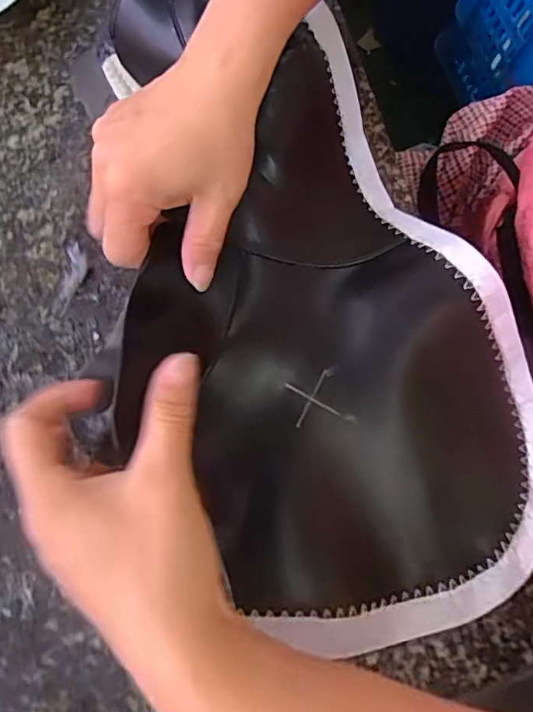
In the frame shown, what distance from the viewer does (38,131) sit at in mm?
302

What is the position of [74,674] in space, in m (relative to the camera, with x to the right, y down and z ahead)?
(-0.091, 0.138, 0.287)

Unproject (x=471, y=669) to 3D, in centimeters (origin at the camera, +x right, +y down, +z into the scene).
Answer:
(9.7, 13.9, 30.0)

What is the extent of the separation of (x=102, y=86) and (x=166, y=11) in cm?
7.0

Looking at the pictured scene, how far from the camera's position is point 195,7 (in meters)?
0.259

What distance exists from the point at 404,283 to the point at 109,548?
0.182 metres

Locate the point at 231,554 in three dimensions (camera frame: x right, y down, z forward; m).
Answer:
(-0.019, 0.091, 0.303)

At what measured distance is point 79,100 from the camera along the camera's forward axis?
306mm

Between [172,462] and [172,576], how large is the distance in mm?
37

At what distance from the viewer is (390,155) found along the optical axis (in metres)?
0.317

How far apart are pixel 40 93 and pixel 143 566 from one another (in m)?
0.275

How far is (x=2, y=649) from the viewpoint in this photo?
0.285 metres

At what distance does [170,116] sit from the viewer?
0.696 ft

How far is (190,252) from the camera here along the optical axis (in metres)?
0.253

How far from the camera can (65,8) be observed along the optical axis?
0.310m

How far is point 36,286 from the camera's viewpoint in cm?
29.5

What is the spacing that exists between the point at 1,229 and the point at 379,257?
0.218 metres

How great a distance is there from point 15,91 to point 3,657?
0.998ft
